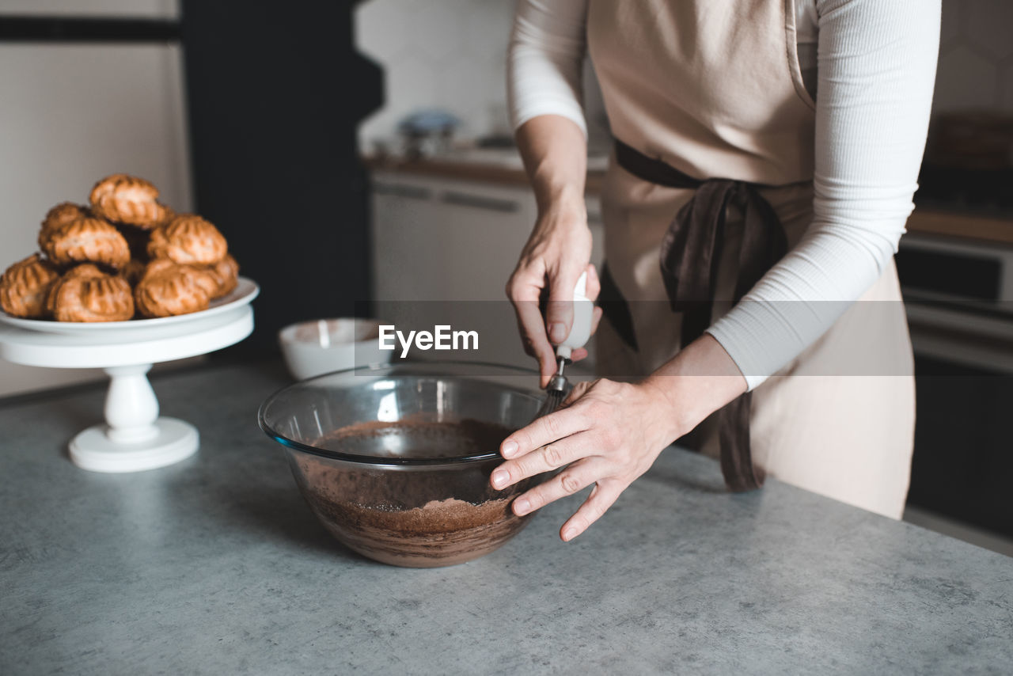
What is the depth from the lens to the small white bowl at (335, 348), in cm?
105.3
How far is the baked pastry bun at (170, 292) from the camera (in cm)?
86.0
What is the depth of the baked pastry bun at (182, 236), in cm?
92.3
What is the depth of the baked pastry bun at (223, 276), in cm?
96.6
